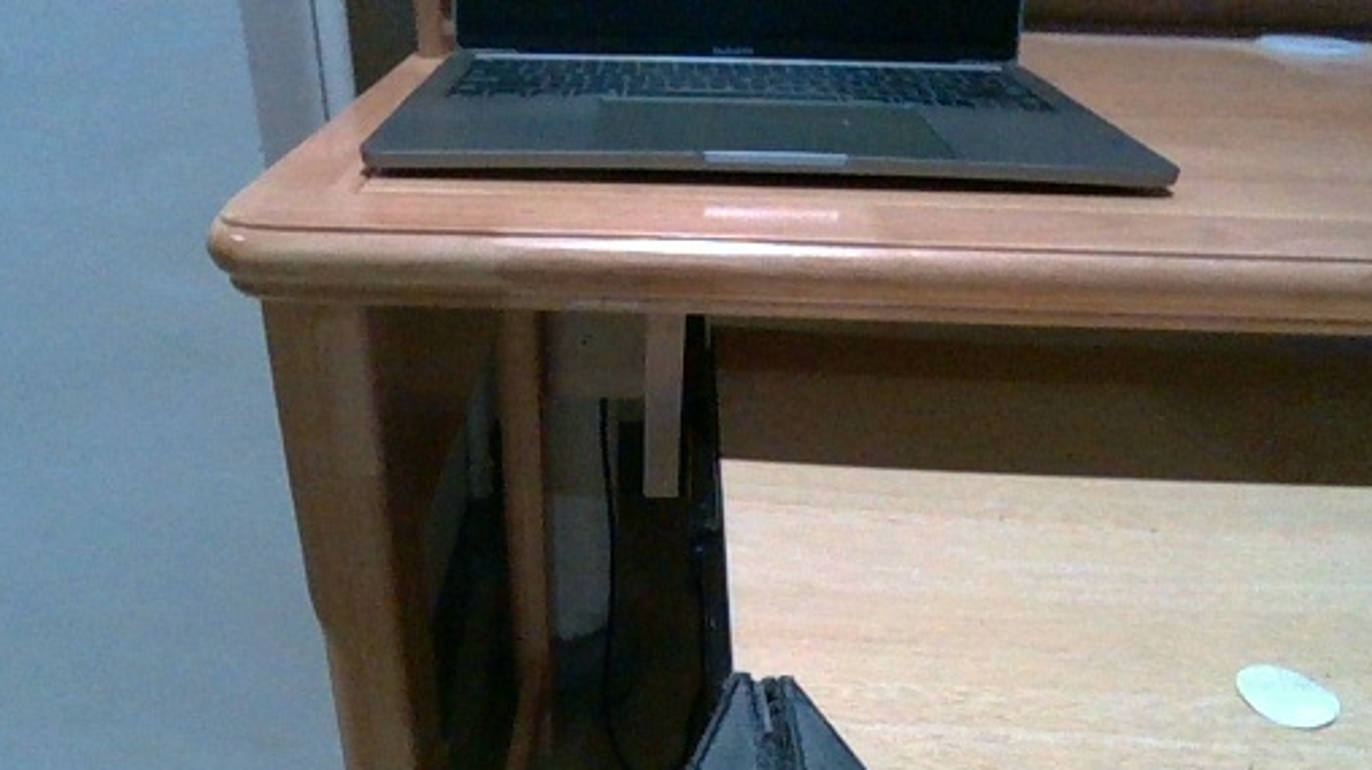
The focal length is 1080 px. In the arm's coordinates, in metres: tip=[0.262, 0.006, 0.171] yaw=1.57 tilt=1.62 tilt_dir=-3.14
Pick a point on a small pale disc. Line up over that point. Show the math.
Small pale disc: pixel (1284, 693)
Going straight down, the gripper lands: below the picture
Offset right in the picture ≈ 0.161 m
Offset up in the picture ≈ 0.147 m
Picture right, in the arm's axes = (cos(yaw), sin(yaw)) = (cos(1.57), sin(1.57)) = (0.001, 1.000)
Picture up, in the arm's axes = (-sin(yaw), cos(yaw)) = (-1.000, 0.001)
Move = offset right · picture right + offset up · picture up = 0.161 · (0.001, 1.000) + 0.147 · (-1.000, 0.001) = (-0.147, 0.161) m
Goal = tip + move = (0.262, 0.006) + (-0.147, 0.161) = (0.115, 0.167) m
Length of the move = √((-0.147)² + 0.161²) = 0.218 m
Already lined up (within 0.02 m)? 0.218 ≥ 0.02, so no
